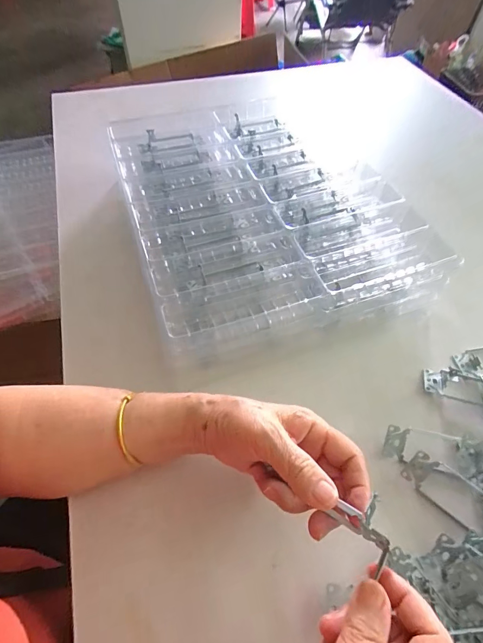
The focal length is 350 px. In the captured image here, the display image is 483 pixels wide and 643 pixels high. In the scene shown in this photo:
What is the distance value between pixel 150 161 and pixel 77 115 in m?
0.342

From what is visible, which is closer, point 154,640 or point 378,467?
point 154,640

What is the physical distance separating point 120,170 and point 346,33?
234.2 cm

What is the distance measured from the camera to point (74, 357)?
0.536m

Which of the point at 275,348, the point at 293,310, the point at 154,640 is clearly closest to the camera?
the point at 154,640

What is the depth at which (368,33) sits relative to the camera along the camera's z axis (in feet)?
7.162

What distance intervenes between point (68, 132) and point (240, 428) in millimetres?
750

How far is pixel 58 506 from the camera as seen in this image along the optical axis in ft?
1.507

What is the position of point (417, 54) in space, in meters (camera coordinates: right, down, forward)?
(0.975, -1.484, 1.933)

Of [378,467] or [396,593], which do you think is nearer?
[396,593]

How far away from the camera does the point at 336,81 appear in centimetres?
86.1

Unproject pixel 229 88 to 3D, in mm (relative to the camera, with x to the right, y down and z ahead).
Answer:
(-30, -572, 854)

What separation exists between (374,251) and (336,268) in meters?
0.052

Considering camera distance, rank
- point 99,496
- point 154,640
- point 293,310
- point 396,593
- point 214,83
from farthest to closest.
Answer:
1. point 214,83
2. point 293,310
3. point 99,496
4. point 154,640
5. point 396,593

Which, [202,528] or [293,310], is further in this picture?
[293,310]

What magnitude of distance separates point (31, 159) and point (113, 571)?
2.830 ft

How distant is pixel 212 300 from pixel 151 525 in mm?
227

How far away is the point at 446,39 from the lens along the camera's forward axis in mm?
1901

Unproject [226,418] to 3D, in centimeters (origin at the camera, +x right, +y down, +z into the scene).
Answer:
(-1.3, 8.0, 28.7)

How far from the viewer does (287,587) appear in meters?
0.294

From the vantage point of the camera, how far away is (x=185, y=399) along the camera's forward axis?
1.031ft

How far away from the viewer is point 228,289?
38.6 cm

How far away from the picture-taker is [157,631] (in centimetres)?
28.3
